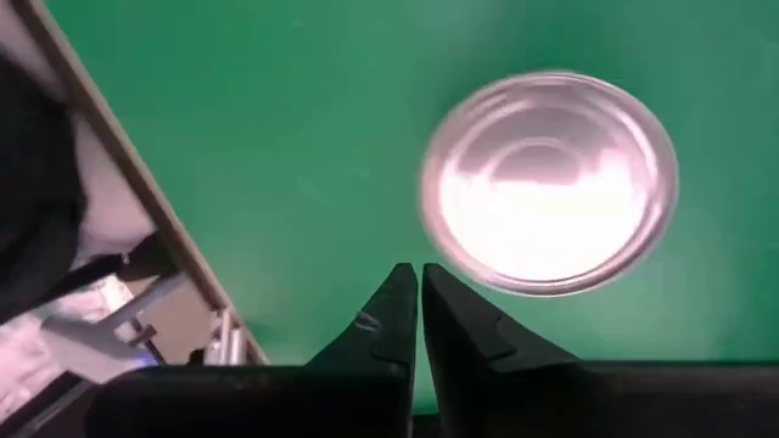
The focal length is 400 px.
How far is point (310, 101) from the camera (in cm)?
19.4
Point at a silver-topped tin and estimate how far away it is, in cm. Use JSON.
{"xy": [549, 183], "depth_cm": 14.1}
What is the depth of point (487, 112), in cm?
13.8
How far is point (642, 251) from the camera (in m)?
0.141
